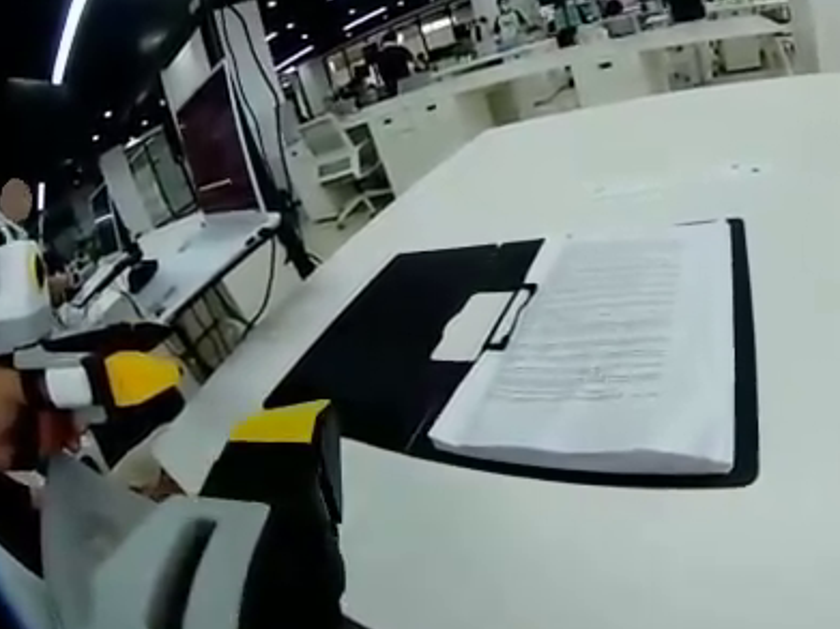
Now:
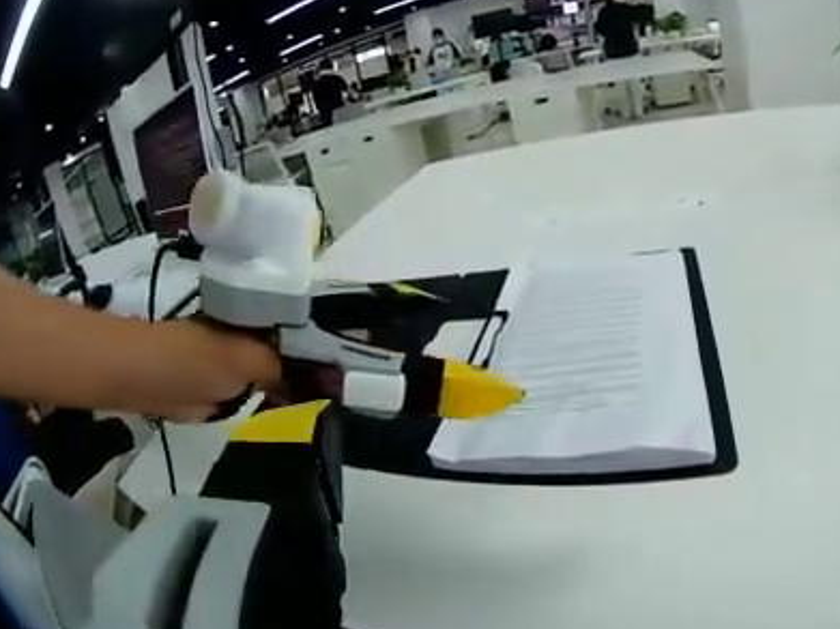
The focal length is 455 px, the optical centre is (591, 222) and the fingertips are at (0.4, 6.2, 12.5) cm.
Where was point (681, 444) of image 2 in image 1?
[694, 449]
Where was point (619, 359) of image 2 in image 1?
[643, 344]
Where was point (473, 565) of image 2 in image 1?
[472, 560]
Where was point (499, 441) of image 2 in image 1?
[504, 427]
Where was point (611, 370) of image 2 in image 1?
[632, 356]
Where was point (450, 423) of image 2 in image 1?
[456, 405]
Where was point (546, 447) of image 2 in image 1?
[550, 439]
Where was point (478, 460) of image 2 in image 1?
[480, 447]
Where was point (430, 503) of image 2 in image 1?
[432, 489]
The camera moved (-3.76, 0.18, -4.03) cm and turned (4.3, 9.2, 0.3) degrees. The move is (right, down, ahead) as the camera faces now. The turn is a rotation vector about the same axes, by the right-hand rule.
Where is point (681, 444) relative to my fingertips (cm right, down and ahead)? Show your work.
Match in image 1: (694, 449)
Lens distortion: significant, but it mostly cancels in the depth
Corrected for the turn = (694, 449) rotated by (-4.3, -9.2, -0.3) degrees = (623, 487)
Shift in x = 623 - 681 = -58 px
Pixels from centre = 623 - 591 = 32 px
Depth = (focal length * move right - pixels from centre * move ahead) / shift = (455 * (-3.76) - 32 * (-4.03)) / (-58) = (-1710.8 - (-128.96)) / (-58) = -1581.84 / (-58) = 27.3 cm
Right of the camera: about 5.9 cm
Down from the camera: about 14.8 cm
Offset = (right, down, depth) - fingertips = (5.9, 14.8, 27.3) - (0.4, 6.2, 12.5) = (5.5, 8.6, 14.8) cm
Between the fingers? no
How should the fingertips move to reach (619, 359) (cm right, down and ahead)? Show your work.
Match in image 1: (643, 344)
Lens distortion: small
Corrected for the turn = (643, 344) rotated by (-4.3, -9.2, -0.3) degrees = (571, 381)
Shift in x = 571 - 619 = -48 px
Pixels from centre = 571 - 591 = -20 px
Depth = (focal length * move right - pixels from centre * move ahead) / shift = (455 * (-3.76) - (-20) * (-4.03)) / (-48) = (-1710.8 - 80.6) / (-48) = -1791.4 / (-48) = 37.3 cm
Right of the camera: about 2.4 cm
Down from the camera: about 11.6 cm
Offset = (right, down, depth) - fingertips = (2.4, 11.6, 37.3) - (0.4, 6.2, 12.5) = (2.0, 5.4, 24.8) cm
Between the fingers? no
